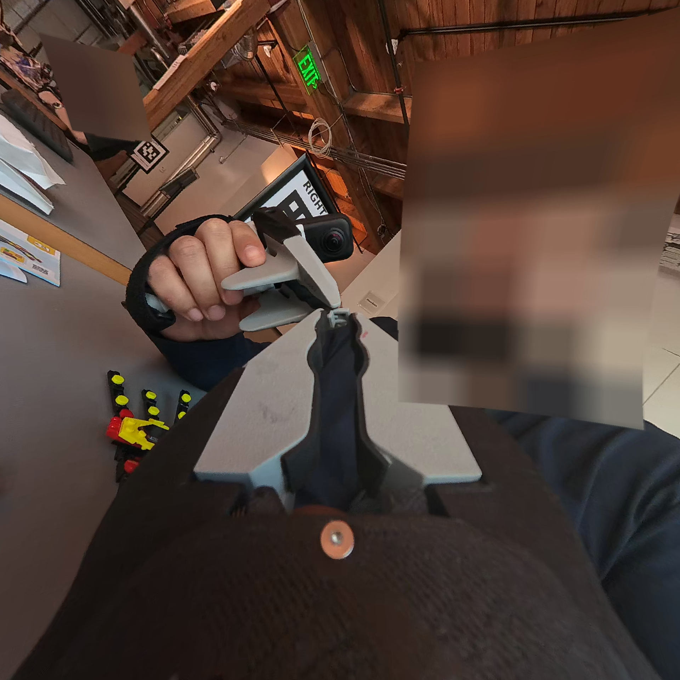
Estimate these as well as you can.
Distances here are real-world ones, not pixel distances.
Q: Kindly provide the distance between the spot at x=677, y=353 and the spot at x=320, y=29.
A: 452 cm.
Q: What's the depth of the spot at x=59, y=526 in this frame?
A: 13 cm.
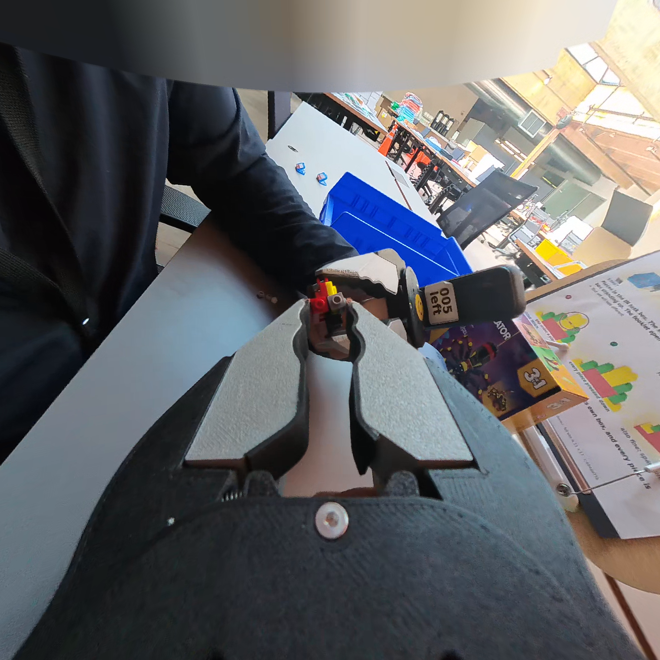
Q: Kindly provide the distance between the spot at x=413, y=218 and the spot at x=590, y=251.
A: 196 cm.
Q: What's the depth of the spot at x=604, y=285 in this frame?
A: 37 cm.
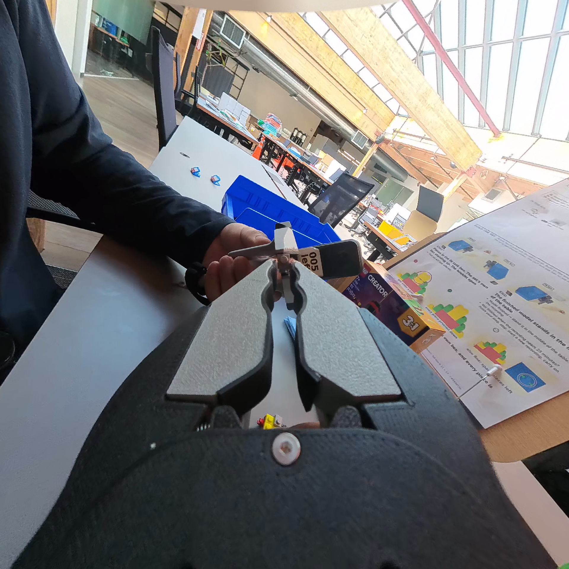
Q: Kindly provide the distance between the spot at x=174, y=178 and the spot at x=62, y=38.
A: 476 cm.
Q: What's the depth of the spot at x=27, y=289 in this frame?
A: 22 cm.
